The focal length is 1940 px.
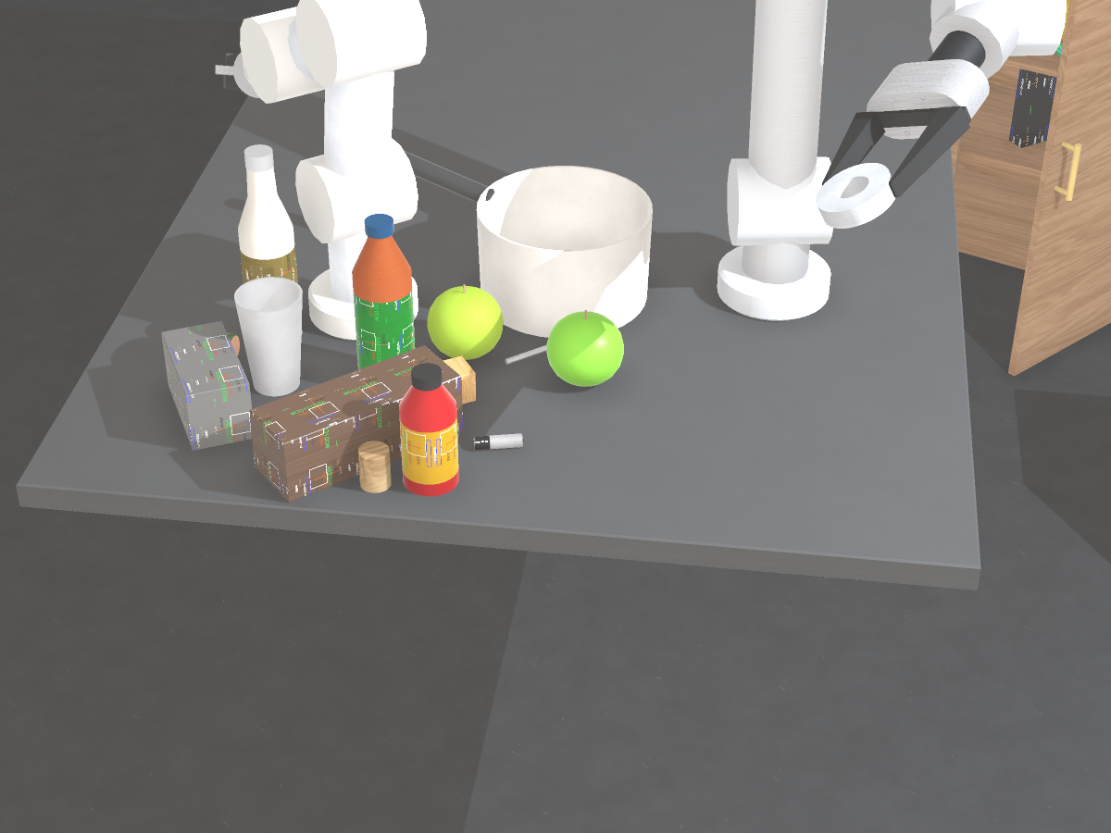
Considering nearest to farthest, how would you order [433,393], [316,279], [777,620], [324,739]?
[433,393]
[316,279]
[324,739]
[777,620]

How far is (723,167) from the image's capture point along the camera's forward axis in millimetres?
2529

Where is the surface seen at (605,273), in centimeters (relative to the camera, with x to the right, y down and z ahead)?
(5.5, -15.9, 215.4)

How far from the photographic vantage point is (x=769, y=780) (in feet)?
8.963

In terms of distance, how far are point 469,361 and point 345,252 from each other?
0.183 meters

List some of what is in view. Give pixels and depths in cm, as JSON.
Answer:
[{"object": "cup", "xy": [271, 332], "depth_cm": 204.1}, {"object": "battery", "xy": [498, 441], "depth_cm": 201.1}]

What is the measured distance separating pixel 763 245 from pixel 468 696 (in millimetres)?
973

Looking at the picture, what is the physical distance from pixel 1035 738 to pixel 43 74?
2.906 m

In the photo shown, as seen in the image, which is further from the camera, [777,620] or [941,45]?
[777,620]

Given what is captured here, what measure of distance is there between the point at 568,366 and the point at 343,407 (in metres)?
0.262

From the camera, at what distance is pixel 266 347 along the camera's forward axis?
205.4 centimetres

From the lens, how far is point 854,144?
181.2 centimetres

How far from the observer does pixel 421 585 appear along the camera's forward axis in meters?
3.075

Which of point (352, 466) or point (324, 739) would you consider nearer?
point (352, 466)

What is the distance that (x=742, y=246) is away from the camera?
2.245 meters

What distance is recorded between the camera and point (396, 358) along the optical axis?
2026mm

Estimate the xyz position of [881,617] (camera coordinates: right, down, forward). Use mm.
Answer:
(506, 312, 3016)

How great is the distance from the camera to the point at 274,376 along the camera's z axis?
6.822 ft
